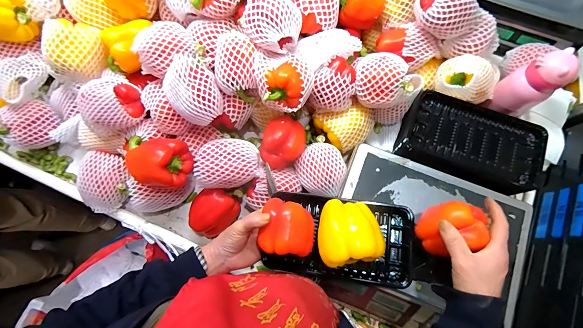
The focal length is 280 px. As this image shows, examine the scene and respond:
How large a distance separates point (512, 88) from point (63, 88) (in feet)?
2.969

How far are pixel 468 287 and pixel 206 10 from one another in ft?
1.980

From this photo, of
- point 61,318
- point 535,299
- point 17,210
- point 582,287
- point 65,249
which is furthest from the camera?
point 65,249

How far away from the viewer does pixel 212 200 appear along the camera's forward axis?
20.72 inches

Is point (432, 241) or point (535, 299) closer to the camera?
point (432, 241)

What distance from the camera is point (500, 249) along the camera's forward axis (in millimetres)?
355

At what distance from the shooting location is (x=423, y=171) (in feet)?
1.684

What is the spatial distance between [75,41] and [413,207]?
689 mm

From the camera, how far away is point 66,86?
586mm

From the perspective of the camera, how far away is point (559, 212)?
0.520 meters

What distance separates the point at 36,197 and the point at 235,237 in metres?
1.061

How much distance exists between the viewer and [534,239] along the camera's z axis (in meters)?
0.554

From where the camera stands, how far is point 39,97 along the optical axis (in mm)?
650

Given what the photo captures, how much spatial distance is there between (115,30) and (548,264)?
903 millimetres

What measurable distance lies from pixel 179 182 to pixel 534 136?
0.672 meters

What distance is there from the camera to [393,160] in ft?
1.701

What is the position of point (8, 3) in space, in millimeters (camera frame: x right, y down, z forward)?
(-556, -315, 562)

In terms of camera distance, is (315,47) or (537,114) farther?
(537,114)

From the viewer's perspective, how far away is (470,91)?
0.514m

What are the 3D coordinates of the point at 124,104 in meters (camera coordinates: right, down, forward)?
(-0.303, -0.108, 0.515)

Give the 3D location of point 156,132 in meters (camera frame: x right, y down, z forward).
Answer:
(-0.264, -0.061, 0.552)

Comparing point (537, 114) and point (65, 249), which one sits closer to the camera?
point (537, 114)

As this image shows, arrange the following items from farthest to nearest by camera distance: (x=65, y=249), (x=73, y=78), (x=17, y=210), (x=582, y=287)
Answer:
(x=65, y=249) → (x=17, y=210) → (x=73, y=78) → (x=582, y=287)
